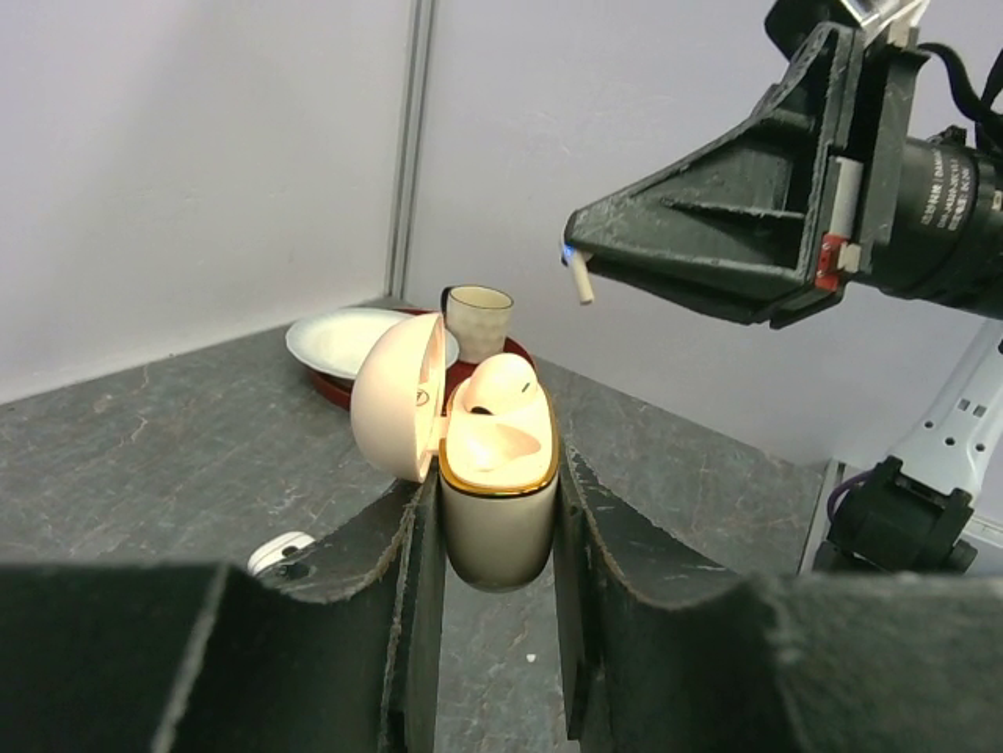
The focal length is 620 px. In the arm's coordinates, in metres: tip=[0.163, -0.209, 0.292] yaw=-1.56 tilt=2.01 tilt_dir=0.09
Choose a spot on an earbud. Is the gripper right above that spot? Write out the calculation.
Earbud: at (503, 385)
Spot straight below the gripper: (503, 456)
Error right in the image ≈ -0.003 m
Error up in the image ≈ -0.011 m (as if seen from straight overhead; perspective puts the point's pixel above the landing spot)
Image right, in the arm's axes = (cos(yaw), sin(yaw)) = (cos(-1.56), sin(-1.56)) = (0.011, -1.000)
Image up, in the arm's axes = (-sin(yaw), cos(yaw)) = (1.000, 0.011)
Move = error right × image right + error up × image up = -0.003 × (0.011, -1.000) + (-0.011) × (1.000, 0.011) = (-0.011, 0.003) m
Target = tip + move = (0.163, -0.209) + (-0.011, 0.003) = (0.152, -0.206) m
Distance to move = √((-0.011)² + 0.003²) = 0.011 m
Lined up (within 0.02 m)? 0.011 < 0.02, so yes
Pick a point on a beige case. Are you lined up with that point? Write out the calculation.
Beige case: at (496, 458)
Spot straight below the gripper: (503, 456)
Error right in the image ≈ -0.003 m
Error up in the image ≈ -0.030 m
Image right, in the arm's axes = (cos(yaw), sin(yaw)) = (cos(-1.56), sin(-1.56)) = (0.011, -1.000)
Image up, in the arm's axes = (-sin(yaw), cos(yaw)) = (1.000, 0.011)
Move = error right × image right + error up × image up = -0.003 × (0.011, -1.000) + (-0.030) × (1.000, 0.011) = (-0.030, 0.003) m
Target = tip + move = (0.163, -0.209) + (-0.030, 0.003) = (0.133, -0.206) m
Distance to move = √((-0.030)² + 0.003²) = 0.030 m
Lined up (within 0.02 m)? 0.030 ≥ 0.02, so no
